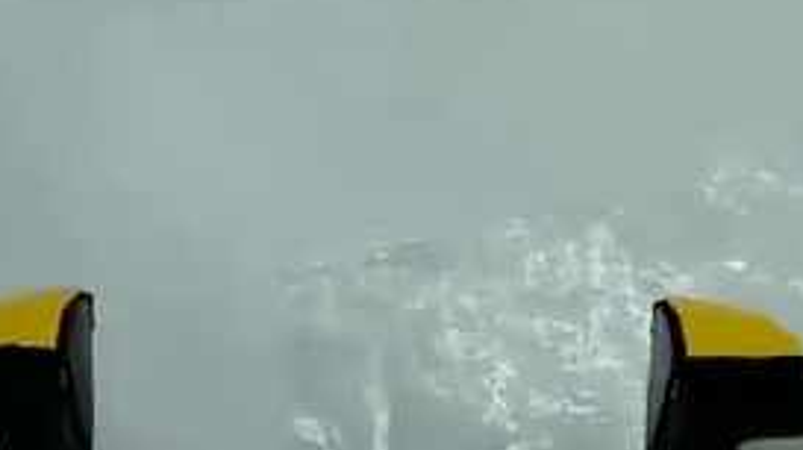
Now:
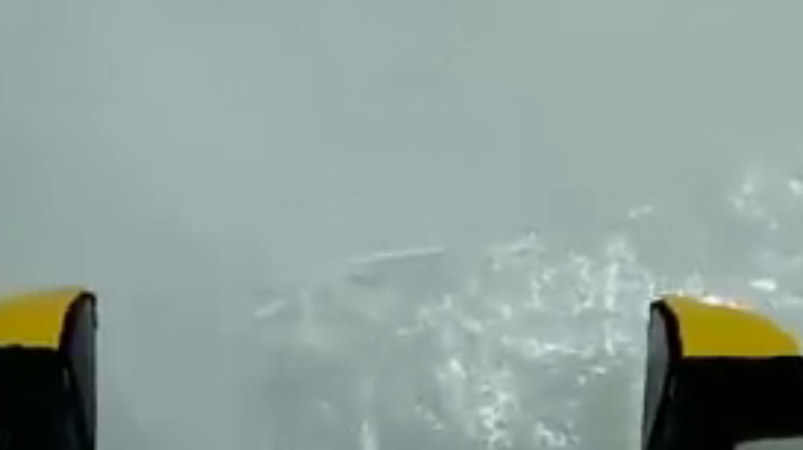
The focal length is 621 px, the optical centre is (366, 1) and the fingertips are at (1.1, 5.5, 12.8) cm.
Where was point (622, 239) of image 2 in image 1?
[603, 225]
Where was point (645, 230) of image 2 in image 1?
[624, 217]
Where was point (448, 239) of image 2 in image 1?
[446, 228]
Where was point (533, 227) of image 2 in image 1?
[523, 215]
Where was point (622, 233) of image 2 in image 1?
[603, 220]
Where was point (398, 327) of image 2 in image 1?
[401, 304]
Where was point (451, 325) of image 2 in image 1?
[449, 302]
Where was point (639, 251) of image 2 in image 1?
[617, 234]
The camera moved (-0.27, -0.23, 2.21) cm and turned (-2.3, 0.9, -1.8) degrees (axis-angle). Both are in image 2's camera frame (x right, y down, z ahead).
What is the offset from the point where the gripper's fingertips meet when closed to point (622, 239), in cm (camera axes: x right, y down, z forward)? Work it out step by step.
Same point in image 1: (603, 225)
Lens distortion: too large to triangulate
Estimated depth: about 15.1 cm
Right of the camera: about 7.0 cm
Down from the camera: about 6.5 cm
Offset = (right, down, depth) - fingertips = (7.0, 6.5, 15.1) - (1.1, 5.5, 12.8) = (5.9, 1.0, 2.3) cm
Between the fingers? no
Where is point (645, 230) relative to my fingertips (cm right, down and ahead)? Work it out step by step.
Same point in image 1: (624, 217)
Lens distortion: too large to triangulate
Estimated depth: about 15.2 cm
Right of the camera: about 7.8 cm
Down from the camera: about 6.4 cm
Offset = (right, down, depth) - fingertips = (7.8, 6.4, 15.2) - (1.1, 5.5, 12.8) = (6.7, 0.9, 2.4) cm
Between the fingers? no
